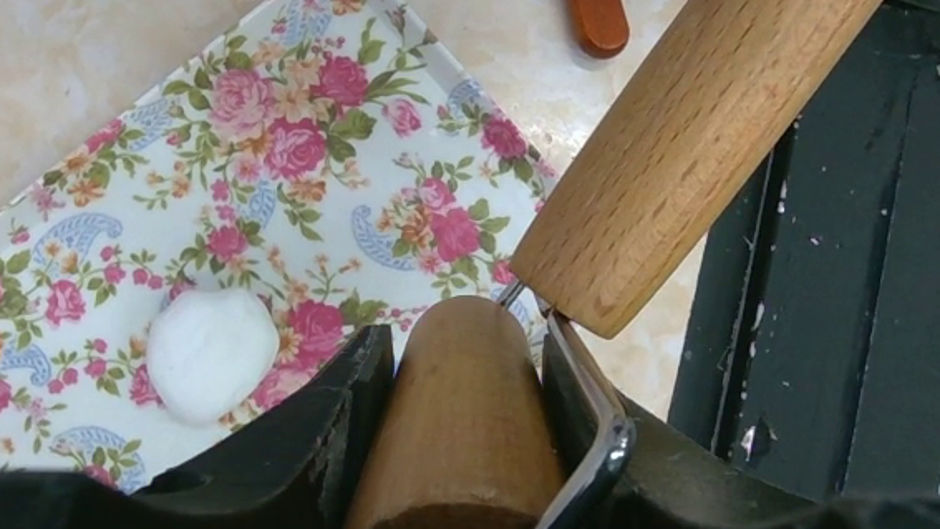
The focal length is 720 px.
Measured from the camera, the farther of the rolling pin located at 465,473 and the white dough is the white dough.
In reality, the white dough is 5.7 cm wide.
